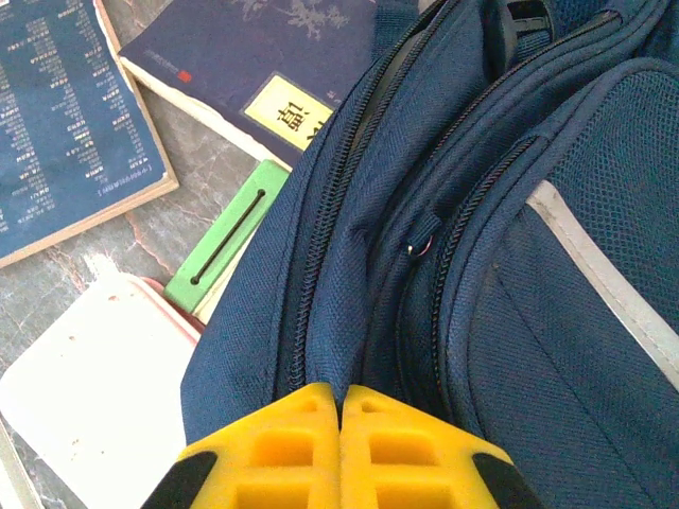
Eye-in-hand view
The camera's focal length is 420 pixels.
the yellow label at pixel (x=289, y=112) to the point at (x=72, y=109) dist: 12.6 centimetres
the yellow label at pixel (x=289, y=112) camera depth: 23.5 centimetres
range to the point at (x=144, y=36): 24.1 centimetres
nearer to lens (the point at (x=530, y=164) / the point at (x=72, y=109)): The point at (x=530, y=164)
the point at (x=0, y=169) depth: 23.3 centimetres
